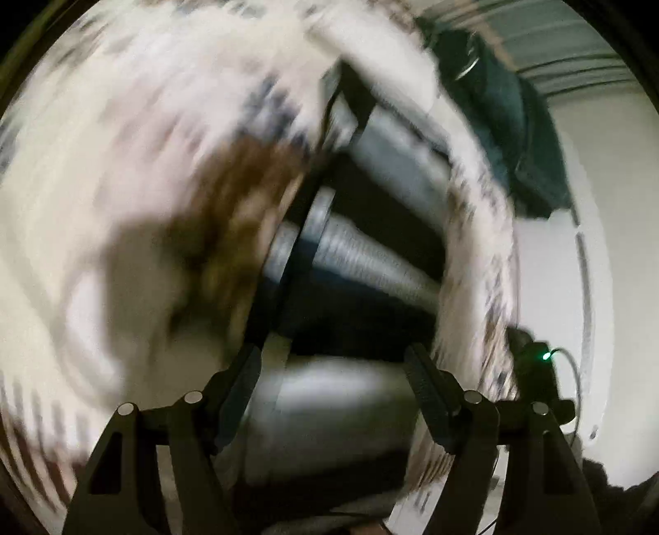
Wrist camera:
Question: Please tell me the depth of the spot at pixel (515, 126) as seen from the camera. (in centimetres)
Answer: 53.5 cm

Question: So how far away from us is the spot at pixel (273, 143) in this picture, in centimetres?
Answer: 19.9 cm

Question: Tell me if the spot at pixel (235, 352) is nearer to the camera than 9 cm. Reply YES or NO.
Answer: NO

Question: Which one is closer to the lens, the spot at pixel (508, 276) or the spot at pixel (295, 177), in this image?
Answer: the spot at pixel (295, 177)

Question: How far off is the spot at pixel (351, 452) from whoever took this picture, in centimetres?
Answer: 20.7 cm

Question: In this picture, how far from the camera is the spot at pixel (425, 243), in centimetres?
Answer: 28.8 cm

